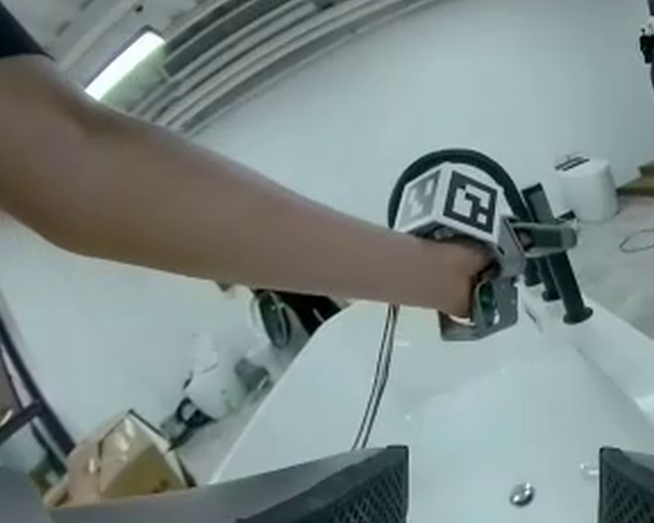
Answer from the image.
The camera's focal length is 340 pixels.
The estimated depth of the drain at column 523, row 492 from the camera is 23.6 in.
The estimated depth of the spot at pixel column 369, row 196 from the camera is 130.2 in.
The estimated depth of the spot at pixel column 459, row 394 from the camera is 42.5 in.
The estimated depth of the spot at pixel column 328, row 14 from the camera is 106.1 in.
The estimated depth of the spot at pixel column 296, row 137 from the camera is 134.5 in.
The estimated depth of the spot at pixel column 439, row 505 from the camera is 29.0 in.
